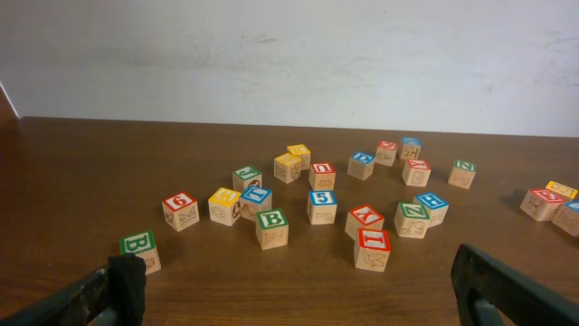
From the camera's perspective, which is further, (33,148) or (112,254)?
(33,148)

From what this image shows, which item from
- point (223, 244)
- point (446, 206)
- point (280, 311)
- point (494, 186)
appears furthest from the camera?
point (494, 186)

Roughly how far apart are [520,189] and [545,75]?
287 millimetres

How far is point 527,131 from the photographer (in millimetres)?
641

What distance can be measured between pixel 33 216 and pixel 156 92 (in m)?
0.32

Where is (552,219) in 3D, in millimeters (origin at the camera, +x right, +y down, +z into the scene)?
(351, 75, 390)

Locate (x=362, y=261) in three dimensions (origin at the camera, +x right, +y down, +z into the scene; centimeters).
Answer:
(7.5, 10.1, 30.5)

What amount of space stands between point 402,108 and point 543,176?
0.27 meters

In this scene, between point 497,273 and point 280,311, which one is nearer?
point 497,273

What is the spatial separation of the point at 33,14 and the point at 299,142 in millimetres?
538

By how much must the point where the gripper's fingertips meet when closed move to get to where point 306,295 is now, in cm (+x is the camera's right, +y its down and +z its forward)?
(1.6, 9.3, 18.6)

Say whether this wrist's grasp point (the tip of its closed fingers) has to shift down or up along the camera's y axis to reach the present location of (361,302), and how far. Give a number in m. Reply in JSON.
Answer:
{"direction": "down", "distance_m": 0.097}

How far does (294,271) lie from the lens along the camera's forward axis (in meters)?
0.30

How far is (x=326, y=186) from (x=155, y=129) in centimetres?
37.8

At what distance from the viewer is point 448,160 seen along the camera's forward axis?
532 mm

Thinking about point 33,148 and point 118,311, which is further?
point 33,148

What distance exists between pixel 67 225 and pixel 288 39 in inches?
17.73

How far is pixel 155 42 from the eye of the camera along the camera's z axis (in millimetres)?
551

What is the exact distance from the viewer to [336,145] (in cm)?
56.4

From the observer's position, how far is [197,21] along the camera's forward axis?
1.750 ft

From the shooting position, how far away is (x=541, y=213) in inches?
15.17

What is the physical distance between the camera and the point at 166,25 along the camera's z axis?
1.762ft

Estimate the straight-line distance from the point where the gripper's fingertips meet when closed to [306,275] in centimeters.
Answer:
22.2

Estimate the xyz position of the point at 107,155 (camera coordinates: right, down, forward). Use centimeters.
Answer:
(-31.2, -1.5, 49.7)

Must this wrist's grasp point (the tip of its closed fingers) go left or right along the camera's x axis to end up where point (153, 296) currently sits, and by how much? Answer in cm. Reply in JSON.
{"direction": "left", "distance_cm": 12.7}

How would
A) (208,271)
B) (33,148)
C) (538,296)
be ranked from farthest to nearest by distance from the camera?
1. (33,148)
2. (208,271)
3. (538,296)

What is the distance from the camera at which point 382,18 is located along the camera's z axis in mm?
530
